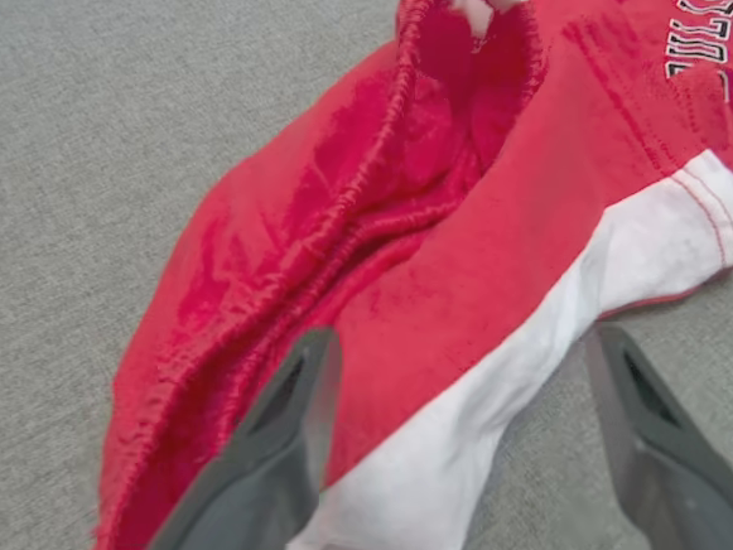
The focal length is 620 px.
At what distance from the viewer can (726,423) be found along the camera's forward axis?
6.83 inches

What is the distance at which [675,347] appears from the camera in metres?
0.184

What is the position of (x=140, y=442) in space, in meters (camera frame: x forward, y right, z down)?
(0.132, -0.043, 0.033)

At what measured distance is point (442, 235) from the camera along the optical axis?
147 mm

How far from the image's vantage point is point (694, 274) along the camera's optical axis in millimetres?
179

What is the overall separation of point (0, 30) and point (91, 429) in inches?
7.63

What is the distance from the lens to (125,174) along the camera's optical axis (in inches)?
8.92

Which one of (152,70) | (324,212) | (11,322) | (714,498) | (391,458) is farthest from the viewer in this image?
(152,70)

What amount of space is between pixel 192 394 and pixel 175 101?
14.3 centimetres

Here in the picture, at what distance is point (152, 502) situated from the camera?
13.1 cm

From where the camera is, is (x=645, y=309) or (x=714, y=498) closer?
(x=714, y=498)

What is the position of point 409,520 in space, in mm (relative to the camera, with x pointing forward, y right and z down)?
(122, 8, 47)

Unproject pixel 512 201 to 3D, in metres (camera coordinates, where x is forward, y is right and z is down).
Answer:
(0.150, 0.035, -0.018)

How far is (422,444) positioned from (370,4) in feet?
0.705

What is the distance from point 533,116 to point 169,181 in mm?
125

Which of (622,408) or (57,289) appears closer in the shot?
(622,408)

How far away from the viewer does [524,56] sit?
6.96 inches

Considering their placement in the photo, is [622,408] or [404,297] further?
[404,297]

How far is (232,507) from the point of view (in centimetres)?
7.4

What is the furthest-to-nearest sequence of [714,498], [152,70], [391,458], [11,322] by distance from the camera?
[152,70] > [11,322] > [391,458] > [714,498]

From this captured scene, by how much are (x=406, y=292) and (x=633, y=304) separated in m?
0.083

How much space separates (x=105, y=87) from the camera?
0.254 m
